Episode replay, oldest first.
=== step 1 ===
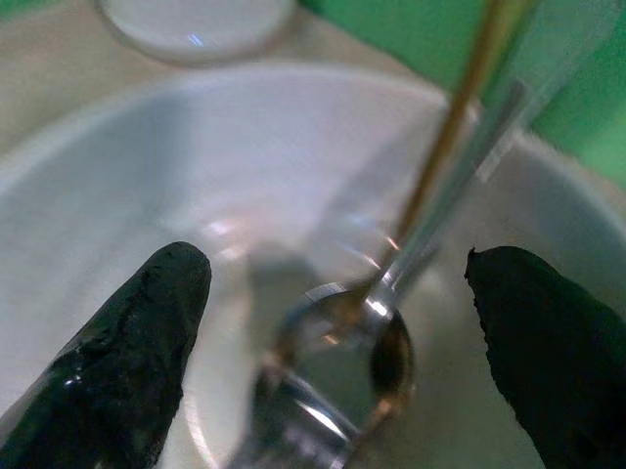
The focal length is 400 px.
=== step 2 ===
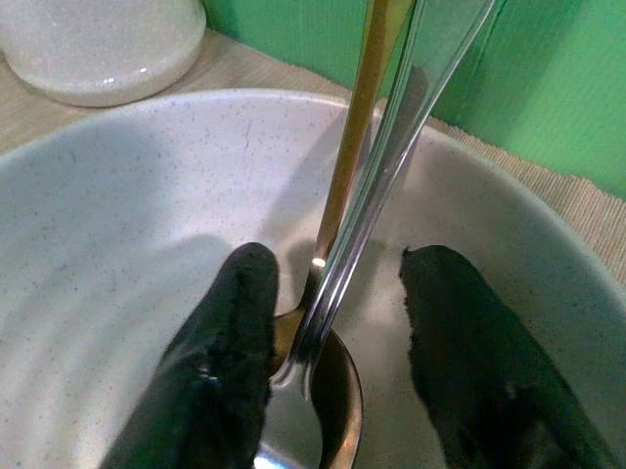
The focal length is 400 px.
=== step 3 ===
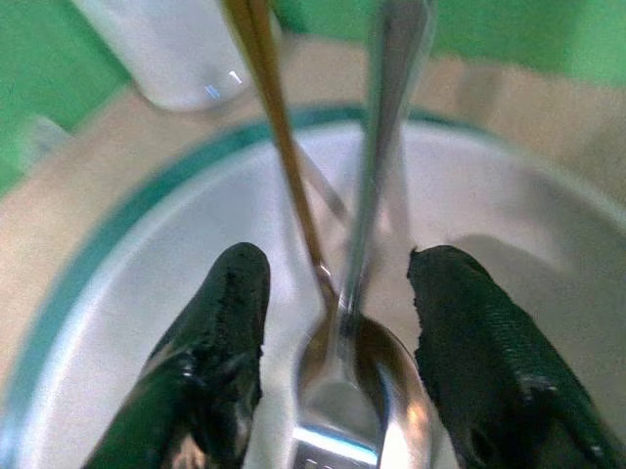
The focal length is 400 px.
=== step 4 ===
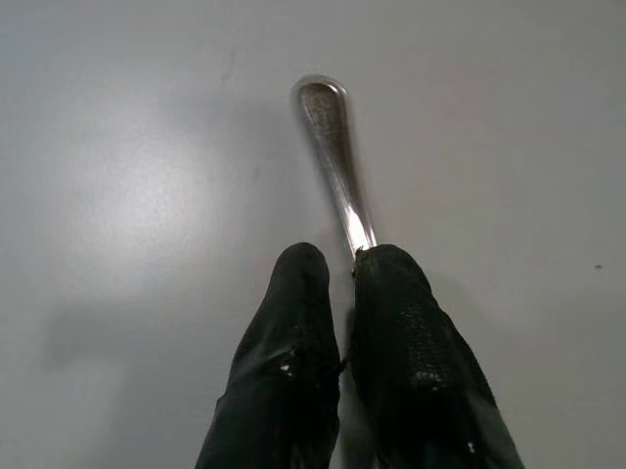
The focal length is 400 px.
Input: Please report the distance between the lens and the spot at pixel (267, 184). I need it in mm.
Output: 118 mm.
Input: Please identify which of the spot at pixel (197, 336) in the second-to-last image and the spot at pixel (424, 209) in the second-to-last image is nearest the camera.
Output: The spot at pixel (197, 336) in the second-to-last image.
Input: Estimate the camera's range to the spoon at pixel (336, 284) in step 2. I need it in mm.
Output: 103 mm.
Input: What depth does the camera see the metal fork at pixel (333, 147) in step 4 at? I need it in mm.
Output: 123 mm.
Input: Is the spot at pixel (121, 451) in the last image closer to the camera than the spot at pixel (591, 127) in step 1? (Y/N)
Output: Y.
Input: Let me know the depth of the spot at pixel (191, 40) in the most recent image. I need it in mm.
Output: 135 mm.
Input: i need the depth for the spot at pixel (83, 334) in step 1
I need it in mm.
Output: 63 mm.
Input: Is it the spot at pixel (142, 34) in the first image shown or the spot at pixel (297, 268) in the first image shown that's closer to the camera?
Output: The spot at pixel (297, 268) in the first image shown.
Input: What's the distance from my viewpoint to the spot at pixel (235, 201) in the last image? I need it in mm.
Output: 115 mm.
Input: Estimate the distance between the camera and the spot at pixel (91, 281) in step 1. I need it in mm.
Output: 127 mm.
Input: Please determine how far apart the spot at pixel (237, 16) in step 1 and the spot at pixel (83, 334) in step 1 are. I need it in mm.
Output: 189 mm.
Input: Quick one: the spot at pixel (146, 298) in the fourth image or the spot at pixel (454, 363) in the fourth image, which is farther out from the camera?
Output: The spot at pixel (146, 298) in the fourth image.
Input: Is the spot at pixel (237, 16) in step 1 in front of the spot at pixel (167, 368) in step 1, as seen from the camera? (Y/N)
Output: N.
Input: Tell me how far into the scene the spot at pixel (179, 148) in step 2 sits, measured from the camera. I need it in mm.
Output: 119 mm.
